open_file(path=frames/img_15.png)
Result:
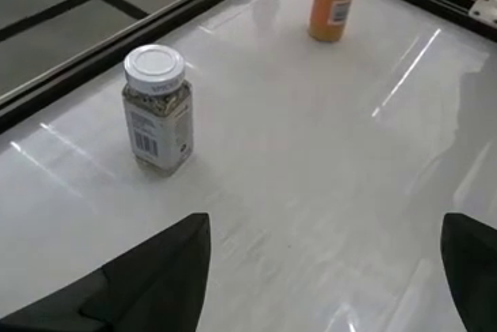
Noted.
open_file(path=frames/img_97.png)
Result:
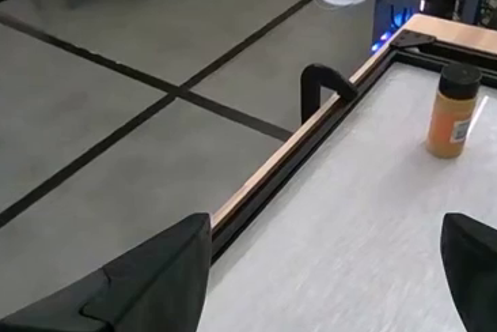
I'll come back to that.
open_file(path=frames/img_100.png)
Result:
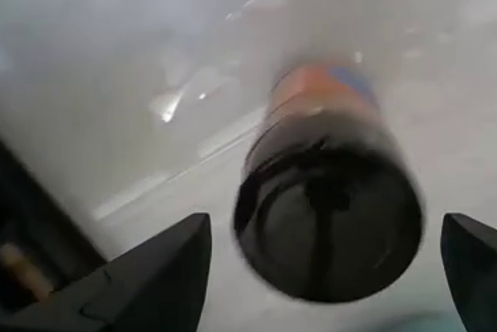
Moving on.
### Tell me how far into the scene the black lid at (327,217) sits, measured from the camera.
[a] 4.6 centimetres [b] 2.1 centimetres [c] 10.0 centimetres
[c]

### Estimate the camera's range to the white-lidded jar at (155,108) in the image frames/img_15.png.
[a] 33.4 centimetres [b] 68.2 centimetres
[a]

